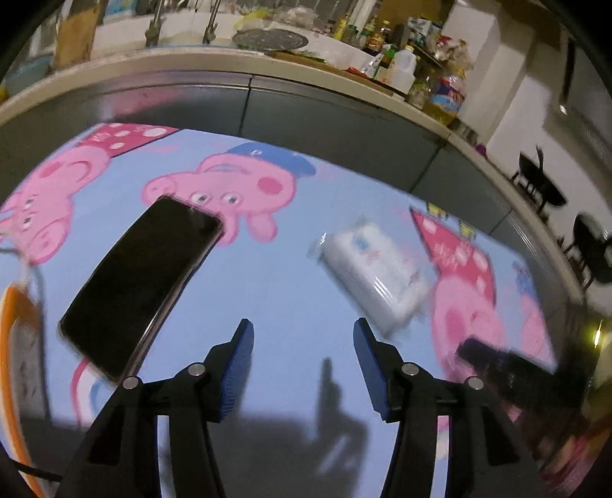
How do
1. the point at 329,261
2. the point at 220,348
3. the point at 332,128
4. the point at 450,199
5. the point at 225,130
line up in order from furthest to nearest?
the point at 450,199, the point at 332,128, the point at 225,130, the point at 329,261, the point at 220,348

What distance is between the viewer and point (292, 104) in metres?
0.464

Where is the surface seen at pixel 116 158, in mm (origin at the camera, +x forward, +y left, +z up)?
(226, 259, 146)

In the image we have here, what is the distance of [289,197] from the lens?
261 millimetres

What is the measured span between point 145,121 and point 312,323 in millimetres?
521

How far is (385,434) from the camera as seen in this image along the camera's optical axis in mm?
139

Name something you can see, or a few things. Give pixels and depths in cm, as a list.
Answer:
- black phone (142,284): 14.3 cm
- blue cartoon-pig tablecloth (291,276): 19.9 cm
- white plastic tissue packet (377,270): 19.2 cm

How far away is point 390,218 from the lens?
0.304 metres

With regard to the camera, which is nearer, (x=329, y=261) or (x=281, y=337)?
(x=281, y=337)

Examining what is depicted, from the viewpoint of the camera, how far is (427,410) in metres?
0.053

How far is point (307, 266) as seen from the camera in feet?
0.691

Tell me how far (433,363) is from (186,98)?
600 millimetres

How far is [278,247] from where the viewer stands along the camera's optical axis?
214 mm

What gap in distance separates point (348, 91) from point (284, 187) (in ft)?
1.373

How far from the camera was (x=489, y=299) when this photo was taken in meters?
0.277

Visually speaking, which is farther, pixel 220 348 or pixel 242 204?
pixel 242 204

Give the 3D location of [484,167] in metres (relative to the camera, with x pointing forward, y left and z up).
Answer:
(0.591, -0.641, 0.336)

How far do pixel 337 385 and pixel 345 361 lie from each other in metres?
0.021
